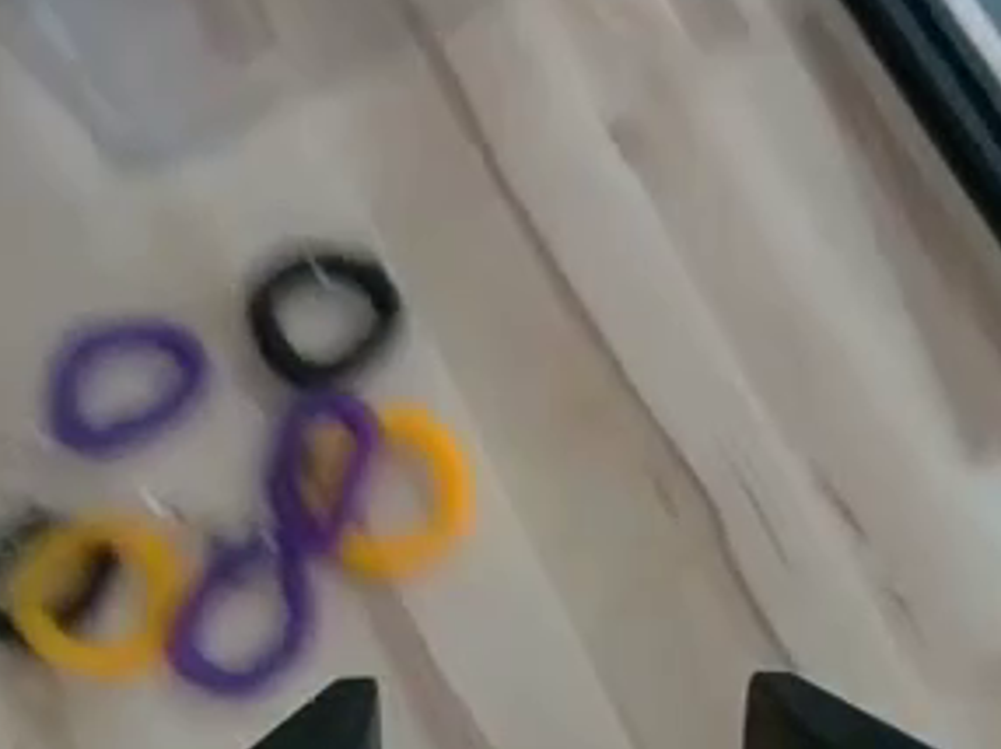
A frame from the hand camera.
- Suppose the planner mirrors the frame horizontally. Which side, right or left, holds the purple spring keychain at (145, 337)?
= right
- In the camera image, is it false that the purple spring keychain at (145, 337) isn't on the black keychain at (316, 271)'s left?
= yes
